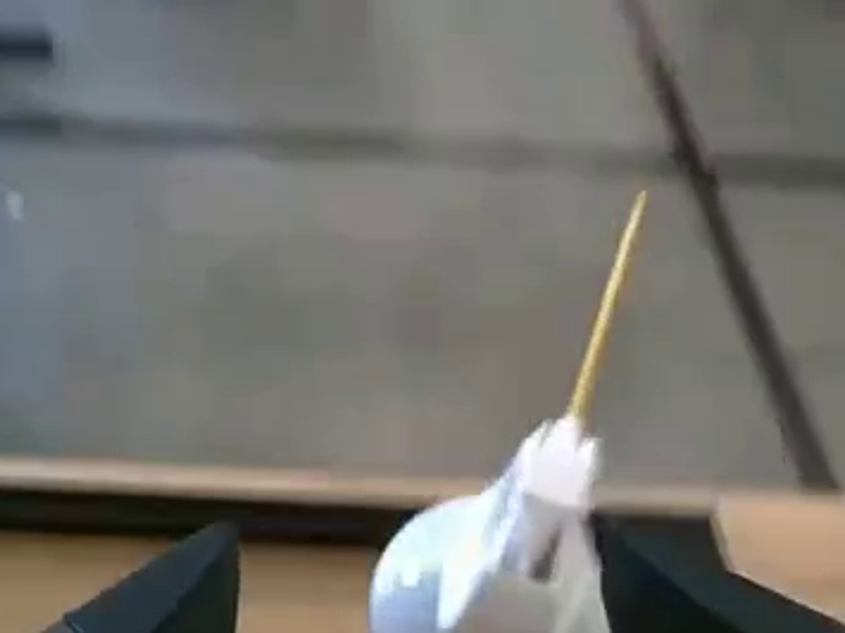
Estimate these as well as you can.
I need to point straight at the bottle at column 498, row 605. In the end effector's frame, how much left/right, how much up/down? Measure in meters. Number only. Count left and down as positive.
(-0.021, 0.047)

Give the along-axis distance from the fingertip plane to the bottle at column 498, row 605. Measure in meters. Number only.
0.059

